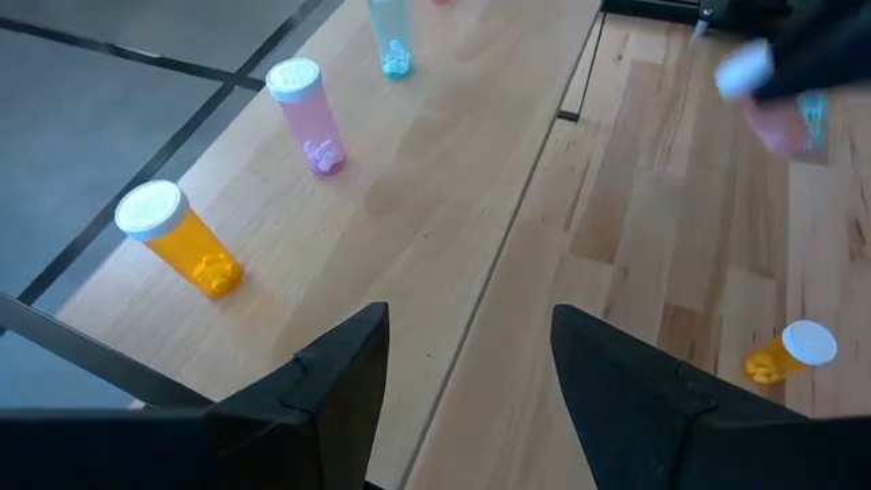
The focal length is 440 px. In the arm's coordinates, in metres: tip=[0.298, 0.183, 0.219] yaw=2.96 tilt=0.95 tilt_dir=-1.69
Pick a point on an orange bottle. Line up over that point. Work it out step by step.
Orange bottle: at (158, 219)
Going straight down, the gripper lands at: (487, 468)
Gap right in the picture ~ -0.122 m
Gap up in the picture ~ 0.060 m
Picture right, in the arm's axes = (cos(yaw), sin(yaw)) = (cos(2.96), sin(2.96)) = (-0.984, 0.181)
Picture up, in the arm's axes = (-sin(yaw), cos(yaw)) = (-0.181, -0.984)
Move = gap right * picture right + gap up * picture up = -0.122 * (-0.984, 0.181) + 0.060 * (-0.181, -0.984) = (0.109, -0.081) m
Goal = tip + move = (0.298, 0.183) + (0.109, -0.081) = (0.407, 0.102) m
Distance to move = sqrt(0.109**2 + (-0.081)**2) = 0.136 m
Already lined up (within 0.02 m)? 0.136 >= 0.02, so no
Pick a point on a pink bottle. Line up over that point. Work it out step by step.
Pink bottle: at (294, 83)
Going straight down, the gripper lands at: (487, 468)
Gap right in the picture ~ -0.080 m
Gap up in the picture ~ 0.138 m
Picture right, in the arm's axes = (cos(yaw), sin(yaw)) = (cos(2.96), sin(2.96)) = (-0.984, 0.181)
Picture up, in the arm's axes = (-sin(yaw), cos(yaw)) = (-0.181, -0.984)
Move = gap right * picture right + gap up * picture up = -0.080 * (-0.984, 0.181) + 0.138 * (-0.181, -0.984) = (0.054, -0.150) m
Goal = tip + move = (0.298, 0.183) + (0.054, -0.150) = (0.352, 0.033) m
Distance to move = sqrt(0.054**2 + (-0.150)**2) = 0.159 m
Already lined up (within 0.02 m)? 0.159 >= 0.02, so no
